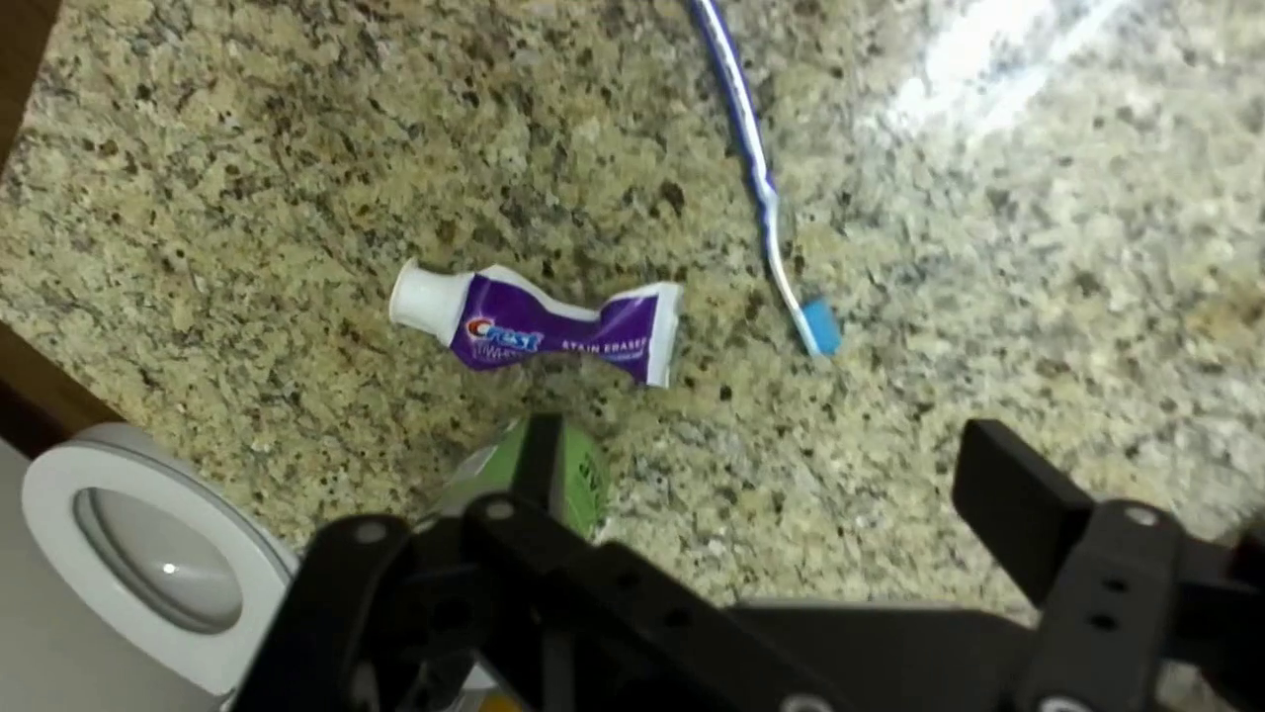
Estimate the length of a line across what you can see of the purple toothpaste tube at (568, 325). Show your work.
Physical size ~ 12.7 cm
Edges: (388, 307), (674, 336)
Apparent size = sqrt((674 - 388)**2 + (336 - 307)**2) = 287 px
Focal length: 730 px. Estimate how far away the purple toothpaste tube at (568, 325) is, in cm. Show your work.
Depth = focal length * physical size / apparent size = 730 * 12.7 / 287 = 32.3 cm
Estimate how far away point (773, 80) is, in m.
0.29
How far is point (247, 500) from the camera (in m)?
0.42
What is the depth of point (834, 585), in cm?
36.3
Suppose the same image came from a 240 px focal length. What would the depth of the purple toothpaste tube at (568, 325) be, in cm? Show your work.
Depth = focal length * physical size / apparent size = 240 * 12.7 / 287 = 10.6 cm
